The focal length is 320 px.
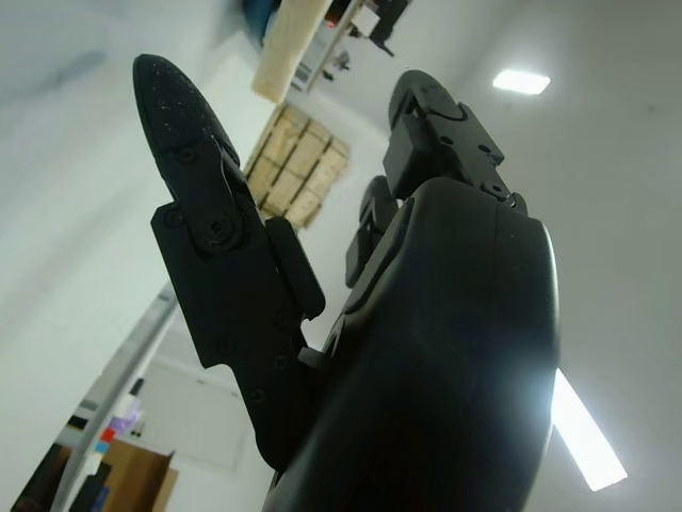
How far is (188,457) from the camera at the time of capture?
10.215 feet

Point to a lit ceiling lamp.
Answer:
(520, 82)

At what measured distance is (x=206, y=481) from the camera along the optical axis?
308.5 cm

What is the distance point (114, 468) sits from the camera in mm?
2553

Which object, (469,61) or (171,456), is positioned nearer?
(171,456)

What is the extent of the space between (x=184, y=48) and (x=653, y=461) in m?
2.450

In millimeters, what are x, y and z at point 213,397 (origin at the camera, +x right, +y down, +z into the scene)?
(-1333, 1685, 3670)

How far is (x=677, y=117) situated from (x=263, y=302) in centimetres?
307.3

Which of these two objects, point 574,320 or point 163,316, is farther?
point 574,320

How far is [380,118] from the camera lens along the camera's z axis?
398.7 centimetres

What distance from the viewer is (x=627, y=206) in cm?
211.2

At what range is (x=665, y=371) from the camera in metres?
1.611

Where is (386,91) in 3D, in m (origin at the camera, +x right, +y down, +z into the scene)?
(0.690, -1.941, 3.897)

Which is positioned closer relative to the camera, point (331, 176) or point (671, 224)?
point (671, 224)

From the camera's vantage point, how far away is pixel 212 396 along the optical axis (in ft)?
12.046

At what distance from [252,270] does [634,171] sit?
9.858 ft

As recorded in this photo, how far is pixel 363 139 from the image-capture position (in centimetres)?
388.0

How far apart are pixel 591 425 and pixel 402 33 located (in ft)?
13.358
